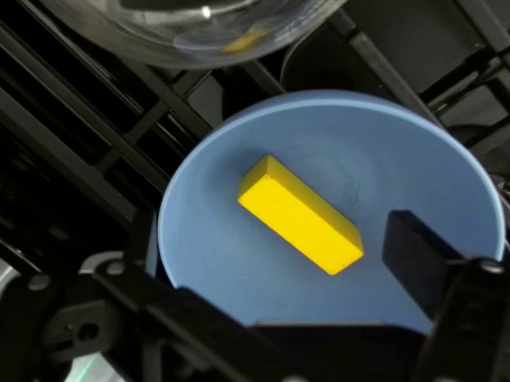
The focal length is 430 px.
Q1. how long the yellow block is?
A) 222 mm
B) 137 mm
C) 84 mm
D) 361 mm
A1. C) 84 mm

